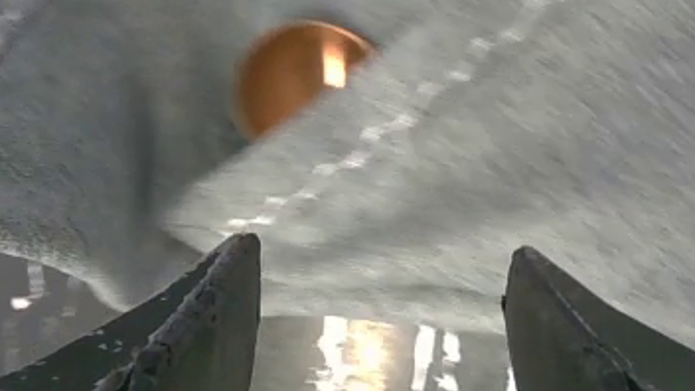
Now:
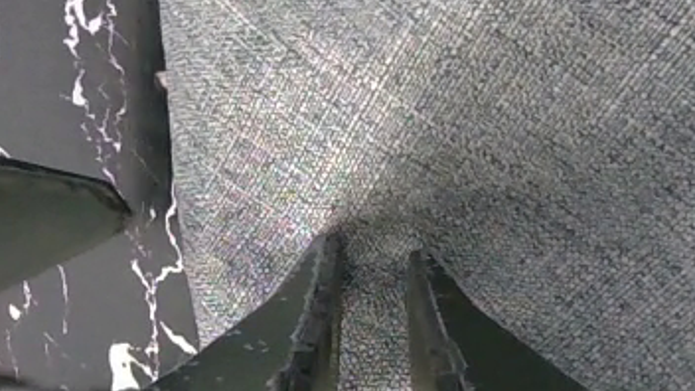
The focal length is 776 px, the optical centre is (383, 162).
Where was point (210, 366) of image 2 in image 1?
on the gripper
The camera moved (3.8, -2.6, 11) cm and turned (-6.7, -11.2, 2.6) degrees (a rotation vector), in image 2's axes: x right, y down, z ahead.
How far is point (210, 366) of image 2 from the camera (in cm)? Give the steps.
In image 1: it moves with the camera, so can't triangulate
Depth ~ 8.8 cm
